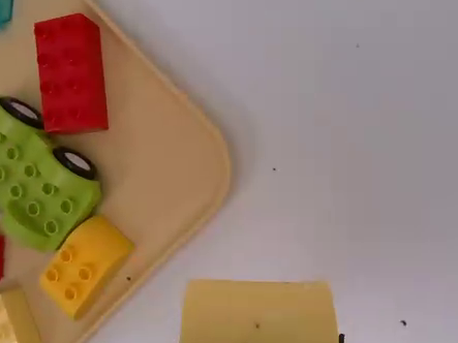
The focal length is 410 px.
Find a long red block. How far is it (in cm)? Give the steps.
Position in the image: (69, 54)
Endpoints: (65, 17), (77, 133)
Apparent size = sqrt((77 - 65)^2 + (133 - 17)^2) = 117 px
Real size ≈ 6.7 cm
Depth = focal length * real size / apparent size = 410 * 6.7 / 117 = 23.5 cm
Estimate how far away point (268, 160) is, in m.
0.23
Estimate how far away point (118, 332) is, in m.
0.26
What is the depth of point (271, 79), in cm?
22.7
